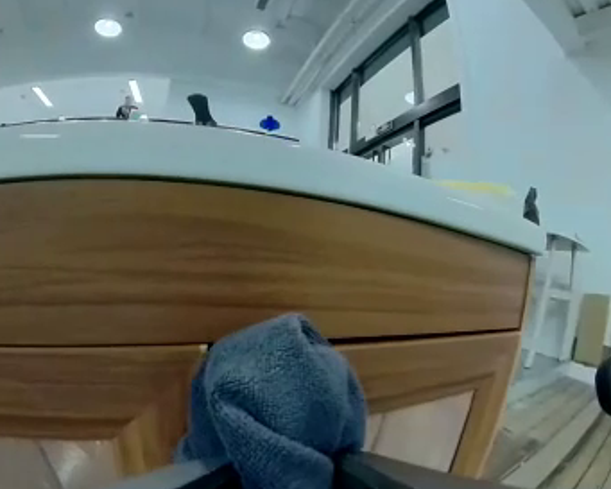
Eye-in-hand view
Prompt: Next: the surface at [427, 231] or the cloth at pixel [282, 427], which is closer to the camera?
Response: The cloth at pixel [282, 427]

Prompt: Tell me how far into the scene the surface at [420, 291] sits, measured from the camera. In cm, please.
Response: Approx. 16.1 centimetres

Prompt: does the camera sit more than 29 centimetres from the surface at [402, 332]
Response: No

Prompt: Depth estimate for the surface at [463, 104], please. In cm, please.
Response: Approx. 268.3 centimetres

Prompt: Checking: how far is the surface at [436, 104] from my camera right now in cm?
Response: Approx. 326.2 centimetres

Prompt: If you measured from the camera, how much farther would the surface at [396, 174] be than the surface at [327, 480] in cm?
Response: Approx. 8.8 centimetres

